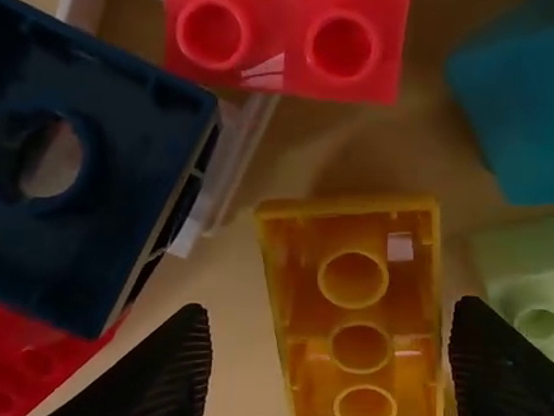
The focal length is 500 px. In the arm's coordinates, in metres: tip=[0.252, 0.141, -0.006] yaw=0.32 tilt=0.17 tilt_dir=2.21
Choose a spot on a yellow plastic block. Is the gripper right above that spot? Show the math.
Yellow plastic block: pixel (351, 263)
Spot straight below the gripper: (332, 328)
Gap right in the image ≈ 0.004 m
Gap up in the image ≈ 0.012 m
Image right, in the arm's axes = (cos(yaw), sin(yaw)) = (cos(0.32), sin(0.32)) = (0.949, 0.315)
Image up, in the arm's axes = (-sin(yaw), cos(yaw)) = (-0.315, 0.949)
Move = gap right · image right + gap up · image up = 0.004 · (0.949, 0.315) + 0.012 · (-0.315, 0.949) = (0.000, 0.013) m
Target = tip + move = (0.252, 0.141) + (0.000, 0.013) = (0.252, 0.154) m
Length of the move = √(0.000² + 0.013²) = 0.013 m
Lined up (within 0.02 m)? 0.013 < 0.02, so yes
